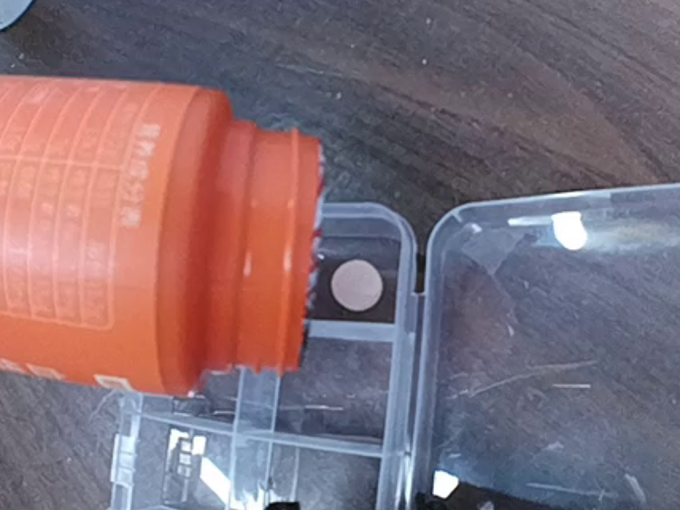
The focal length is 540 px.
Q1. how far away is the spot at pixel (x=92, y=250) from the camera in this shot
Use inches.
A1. 2.5

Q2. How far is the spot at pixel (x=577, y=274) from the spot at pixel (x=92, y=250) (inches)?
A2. 3.9

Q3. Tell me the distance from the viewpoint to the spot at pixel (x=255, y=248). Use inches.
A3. 2.9

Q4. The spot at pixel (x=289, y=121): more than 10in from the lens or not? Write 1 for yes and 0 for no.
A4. 0

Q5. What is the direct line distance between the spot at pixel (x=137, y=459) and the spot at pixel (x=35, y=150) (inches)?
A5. 3.4

